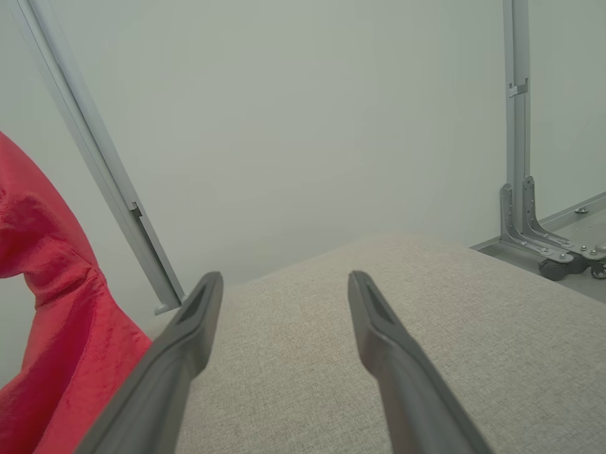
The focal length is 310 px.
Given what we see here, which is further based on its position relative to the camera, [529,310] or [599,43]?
[599,43]

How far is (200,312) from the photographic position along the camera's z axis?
0.083m

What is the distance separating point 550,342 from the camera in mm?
252

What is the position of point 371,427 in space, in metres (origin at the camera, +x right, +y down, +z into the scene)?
(0.048, 0.139, 0.209)

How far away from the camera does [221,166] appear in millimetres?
714

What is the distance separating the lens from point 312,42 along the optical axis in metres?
0.701

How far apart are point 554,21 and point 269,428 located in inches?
44.90

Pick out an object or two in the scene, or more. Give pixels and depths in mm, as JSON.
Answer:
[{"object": "pale grey-green wall", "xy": [286, 94], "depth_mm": 714}]

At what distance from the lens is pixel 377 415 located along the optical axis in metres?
0.216

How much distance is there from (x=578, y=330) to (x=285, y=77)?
0.663 metres

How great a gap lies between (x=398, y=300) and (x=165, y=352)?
30.4 centimetres

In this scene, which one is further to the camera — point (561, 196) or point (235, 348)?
point (561, 196)

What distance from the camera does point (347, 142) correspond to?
2.569 feet

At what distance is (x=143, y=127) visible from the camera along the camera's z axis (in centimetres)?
64.8

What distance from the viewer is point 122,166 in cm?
65.4

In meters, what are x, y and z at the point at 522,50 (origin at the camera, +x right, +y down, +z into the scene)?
(0.555, -0.446, 0.842)

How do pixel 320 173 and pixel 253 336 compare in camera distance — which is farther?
pixel 320 173

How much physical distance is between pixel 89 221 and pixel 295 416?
0.660 metres
